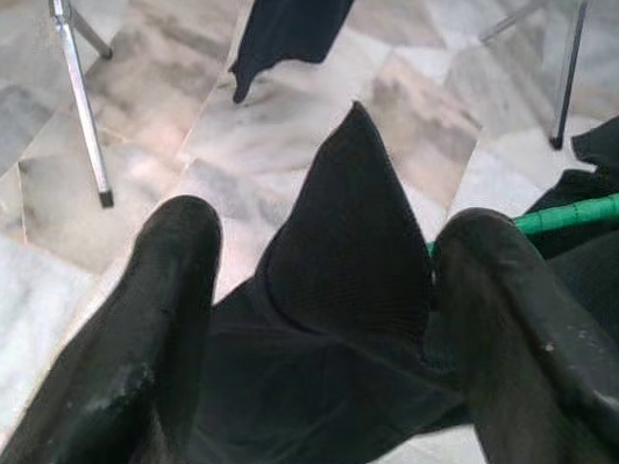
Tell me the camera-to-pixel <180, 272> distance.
Approximately 7.5 cm

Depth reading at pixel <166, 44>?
Approximately 115.4 cm

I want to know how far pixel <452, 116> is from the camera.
Approximately 113.9 cm

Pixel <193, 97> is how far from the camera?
Approximately 107.8 cm

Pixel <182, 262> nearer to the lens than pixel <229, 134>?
Yes

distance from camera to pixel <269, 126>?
Approximately 106.0 cm

